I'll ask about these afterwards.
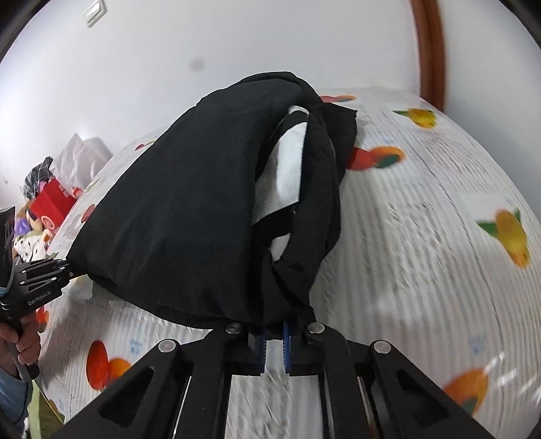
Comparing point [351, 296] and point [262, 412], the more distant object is point [351, 296].
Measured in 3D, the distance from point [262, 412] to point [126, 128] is 77.7 centimetres.
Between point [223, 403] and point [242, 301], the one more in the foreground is point [223, 403].
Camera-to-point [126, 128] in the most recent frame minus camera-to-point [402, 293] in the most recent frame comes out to 44.0 centimetres.
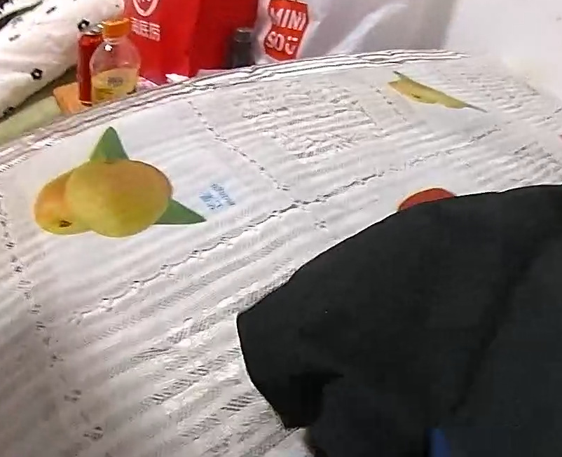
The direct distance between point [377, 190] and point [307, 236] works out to 5.4 centimetres.
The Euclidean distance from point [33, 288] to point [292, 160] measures 13.7 centimetres.
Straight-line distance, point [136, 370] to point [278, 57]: 52.2 centimetres.
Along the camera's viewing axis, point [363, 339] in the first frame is 10.3 centimetres out.
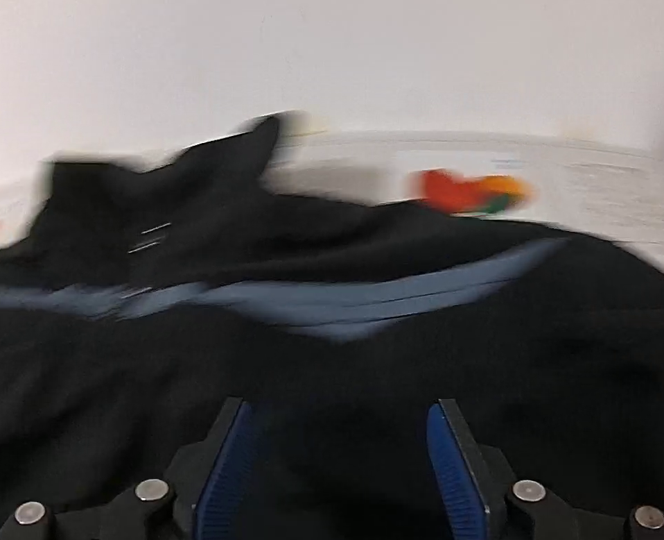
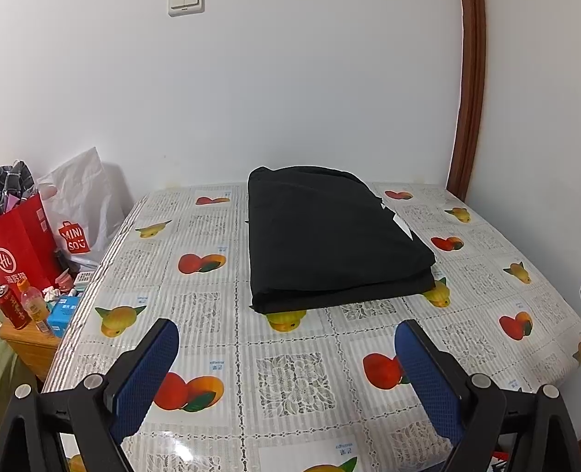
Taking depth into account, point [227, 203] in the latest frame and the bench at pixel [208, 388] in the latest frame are 47.1 centimetres apart.
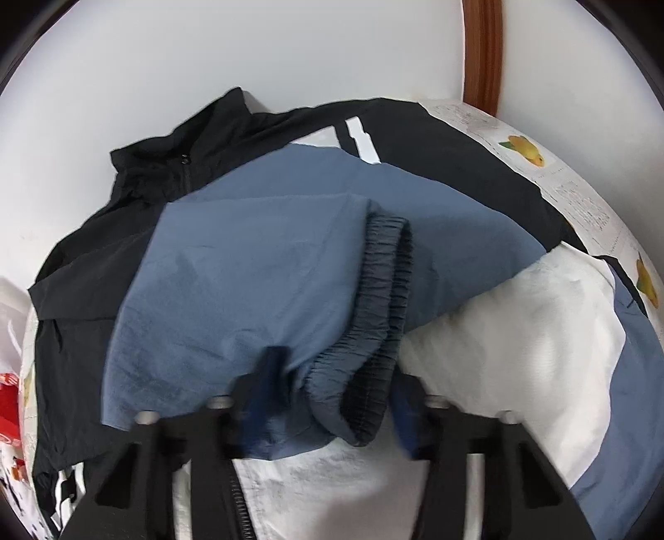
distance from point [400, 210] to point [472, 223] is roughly 5.2 centimetres
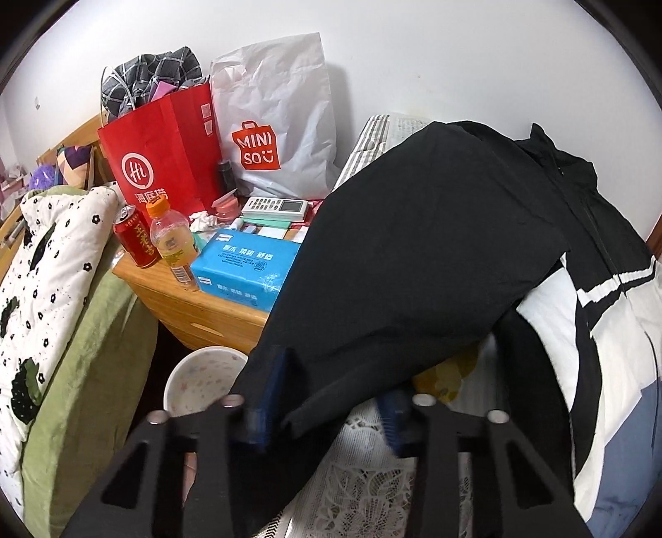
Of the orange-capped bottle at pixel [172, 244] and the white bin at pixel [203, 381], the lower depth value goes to the orange-capped bottle.
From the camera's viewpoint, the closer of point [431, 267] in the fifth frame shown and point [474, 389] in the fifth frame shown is point [474, 389] in the fifth frame shown.
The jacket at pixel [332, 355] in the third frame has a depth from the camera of 18.2 centimetres.
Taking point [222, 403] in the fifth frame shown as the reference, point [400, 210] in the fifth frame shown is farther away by 9.4 centimetres.
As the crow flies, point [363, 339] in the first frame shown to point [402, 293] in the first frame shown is 3.9 centimetres.
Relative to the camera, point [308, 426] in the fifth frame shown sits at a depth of 9.1 centimetres.
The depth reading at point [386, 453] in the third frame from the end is 20.7 centimetres.
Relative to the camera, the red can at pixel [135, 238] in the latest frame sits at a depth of 35.1 centimetres.
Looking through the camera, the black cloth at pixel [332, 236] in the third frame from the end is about 43.1 centimetres away.
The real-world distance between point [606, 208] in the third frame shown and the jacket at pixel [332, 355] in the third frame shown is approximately 21.7 centimetres.
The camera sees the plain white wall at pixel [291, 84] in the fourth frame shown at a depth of 64.2 centimetres.
